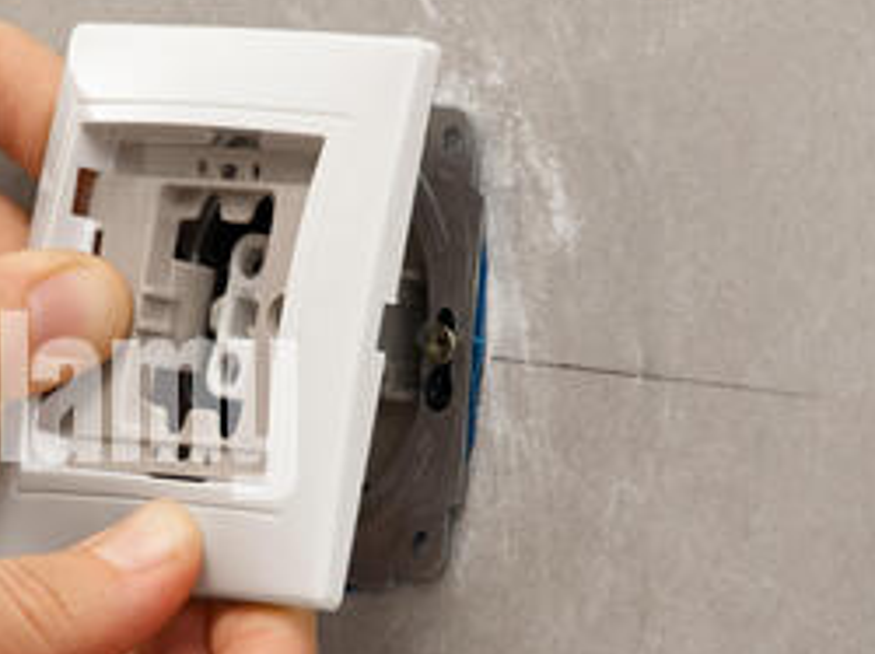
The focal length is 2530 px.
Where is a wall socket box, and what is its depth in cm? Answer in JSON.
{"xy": [222, 292], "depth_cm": 38.5}
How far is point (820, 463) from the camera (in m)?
0.352
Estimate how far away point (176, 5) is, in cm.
41.2
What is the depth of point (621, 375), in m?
0.370
